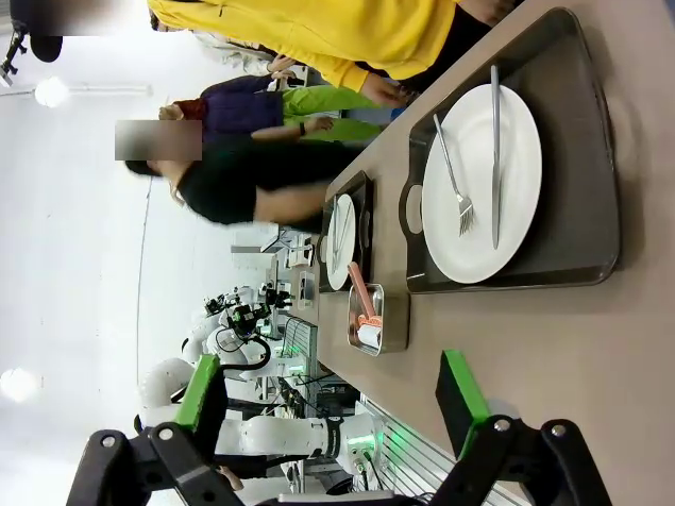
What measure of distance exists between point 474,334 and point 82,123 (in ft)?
16.308

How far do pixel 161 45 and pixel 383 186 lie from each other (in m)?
4.236

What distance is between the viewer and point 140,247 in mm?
3990

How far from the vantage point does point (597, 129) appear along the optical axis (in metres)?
0.297

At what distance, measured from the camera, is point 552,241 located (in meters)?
0.357

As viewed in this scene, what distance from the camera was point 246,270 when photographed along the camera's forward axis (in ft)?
14.235

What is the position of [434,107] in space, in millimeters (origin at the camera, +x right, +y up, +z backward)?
(160, 241, -595)

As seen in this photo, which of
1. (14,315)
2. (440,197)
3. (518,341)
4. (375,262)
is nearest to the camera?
(518,341)

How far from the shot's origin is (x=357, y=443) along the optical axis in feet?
3.412

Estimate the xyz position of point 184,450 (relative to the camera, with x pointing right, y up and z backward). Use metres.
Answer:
(-0.039, -0.050, -0.083)

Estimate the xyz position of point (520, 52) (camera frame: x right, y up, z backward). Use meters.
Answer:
(0.219, 0.242, -0.383)

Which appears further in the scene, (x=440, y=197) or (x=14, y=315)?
(x=14, y=315)

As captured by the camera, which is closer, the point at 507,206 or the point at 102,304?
the point at 507,206

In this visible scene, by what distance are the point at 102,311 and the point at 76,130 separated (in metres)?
2.228

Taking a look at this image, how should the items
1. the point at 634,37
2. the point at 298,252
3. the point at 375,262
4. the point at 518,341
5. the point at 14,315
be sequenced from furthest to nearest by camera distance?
the point at 14,315
the point at 298,252
the point at 375,262
the point at 518,341
the point at 634,37

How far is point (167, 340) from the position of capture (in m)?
3.998

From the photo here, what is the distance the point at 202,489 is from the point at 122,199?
15.212ft

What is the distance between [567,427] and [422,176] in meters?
0.571

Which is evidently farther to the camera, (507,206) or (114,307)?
(114,307)

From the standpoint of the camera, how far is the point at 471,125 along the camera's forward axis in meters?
0.495

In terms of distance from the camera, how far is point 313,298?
2.248m

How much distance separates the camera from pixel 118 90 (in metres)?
3.952

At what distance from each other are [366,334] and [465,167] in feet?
1.231
